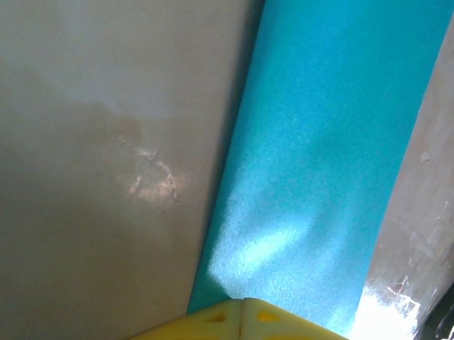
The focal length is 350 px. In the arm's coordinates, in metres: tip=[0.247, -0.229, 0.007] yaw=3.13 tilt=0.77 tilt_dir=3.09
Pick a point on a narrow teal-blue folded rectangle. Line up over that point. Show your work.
Narrow teal-blue folded rectangle: pixel (330, 150)
Where the gripper would land: (236, 316)
Offset right in the picture ≈ 0.035 m
Offset up in the picture ≈ 0.038 m
Picture right, in the arm's axes = (cos(yaw), sin(yaw)) = (cos(3.13), sin(3.13)) = (-1.000, 0.012)
Picture up, in the arm's axes = (-sin(yaw), cos(yaw)) = (-0.012, -1.000)
Move = offset right * picture right + offset up * picture up = 0.035 * (-1.000, 0.012) + 0.038 * (-0.012, -1.000) = (-0.035, -0.038) m
New position = tip + move = (0.247, -0.229) + (-0.035, -0.038) = (0.212, -0.267) m
Length of the move = sqrt((-0.035)^2 + (-0.038)^2) = 0.052 m
Lined up to begin with (within 0.02 m)? 0.052 >= 0.02, so no
